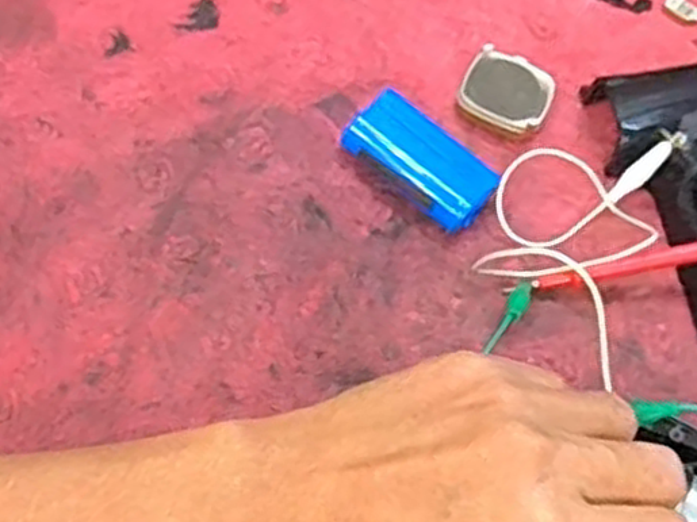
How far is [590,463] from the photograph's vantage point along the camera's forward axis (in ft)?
0.814

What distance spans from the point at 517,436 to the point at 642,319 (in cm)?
18.0

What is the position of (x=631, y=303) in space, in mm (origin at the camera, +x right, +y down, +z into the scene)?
(119, 19, 406)

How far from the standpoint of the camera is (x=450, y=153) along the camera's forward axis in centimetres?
41.1

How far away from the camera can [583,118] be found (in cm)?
46.9

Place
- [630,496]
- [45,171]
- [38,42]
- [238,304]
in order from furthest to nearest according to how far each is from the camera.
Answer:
[38,42], [45,171], [238,304], [630,496]

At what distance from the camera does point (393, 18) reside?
47.8 cm

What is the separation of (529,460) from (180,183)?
218 mm

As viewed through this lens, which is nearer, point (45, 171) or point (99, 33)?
point (45, 171)

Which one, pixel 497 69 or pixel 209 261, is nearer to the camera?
pixel 209 261

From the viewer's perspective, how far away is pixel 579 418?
0.267 meters

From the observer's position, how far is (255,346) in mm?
356

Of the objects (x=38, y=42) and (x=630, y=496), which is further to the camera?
(x=38, y=42)

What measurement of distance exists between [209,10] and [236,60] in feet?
0.138

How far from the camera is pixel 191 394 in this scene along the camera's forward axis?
1.124ft

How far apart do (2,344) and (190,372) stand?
0.079 m

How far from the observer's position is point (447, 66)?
1.538ft

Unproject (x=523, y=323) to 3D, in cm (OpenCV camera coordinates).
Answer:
(7.3, 2.7, 39.6)

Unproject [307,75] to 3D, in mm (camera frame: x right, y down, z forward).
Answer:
(-20, -88, 441)

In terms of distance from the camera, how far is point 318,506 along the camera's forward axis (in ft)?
0.841

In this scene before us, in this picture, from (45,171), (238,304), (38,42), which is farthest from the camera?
(38,42)

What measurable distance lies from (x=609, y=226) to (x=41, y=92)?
0.271 m

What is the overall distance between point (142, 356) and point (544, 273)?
0.572 ft
